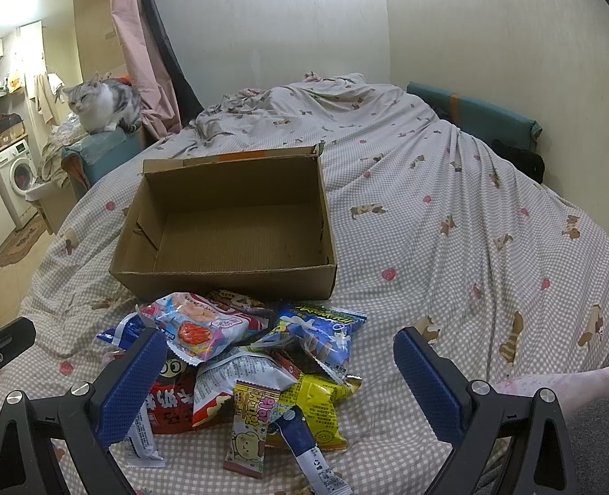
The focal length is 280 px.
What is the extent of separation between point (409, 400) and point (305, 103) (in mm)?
1288

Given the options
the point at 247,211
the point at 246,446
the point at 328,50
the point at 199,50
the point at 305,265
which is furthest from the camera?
the point at 328,50

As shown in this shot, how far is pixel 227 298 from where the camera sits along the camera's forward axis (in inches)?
12.11

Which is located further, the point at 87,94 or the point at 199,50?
the point at 199,50

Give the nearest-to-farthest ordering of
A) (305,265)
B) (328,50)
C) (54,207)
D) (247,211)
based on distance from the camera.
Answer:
1. (305,265)
2. (247,211)
3. (54,207)
4. (328,50)

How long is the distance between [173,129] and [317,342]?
1240 millimetres

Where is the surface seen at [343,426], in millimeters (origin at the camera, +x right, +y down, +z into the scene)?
(40, 163, 214)

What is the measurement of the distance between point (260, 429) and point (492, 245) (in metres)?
0.417

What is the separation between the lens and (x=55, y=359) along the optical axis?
24.0 centimetres

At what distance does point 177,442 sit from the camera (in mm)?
196

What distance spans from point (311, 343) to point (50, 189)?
100.5 centimetres

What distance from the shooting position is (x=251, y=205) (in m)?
0.456

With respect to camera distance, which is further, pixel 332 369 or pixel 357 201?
pixel 357 201

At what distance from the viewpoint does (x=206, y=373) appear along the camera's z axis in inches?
8.45

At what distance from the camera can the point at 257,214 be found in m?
0.451

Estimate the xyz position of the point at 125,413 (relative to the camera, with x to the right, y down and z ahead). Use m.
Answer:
(-0.056, 0.053, 0.063)

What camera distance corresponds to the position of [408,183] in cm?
56.8

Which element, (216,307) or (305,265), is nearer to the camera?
(216,307)

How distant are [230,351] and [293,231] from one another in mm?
227

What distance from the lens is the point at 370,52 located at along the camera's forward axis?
1.488 meters

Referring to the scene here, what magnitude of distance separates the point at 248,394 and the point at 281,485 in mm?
89

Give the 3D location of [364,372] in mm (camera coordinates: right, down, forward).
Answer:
(66, 131, 267)

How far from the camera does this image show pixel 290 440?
0.172 meters
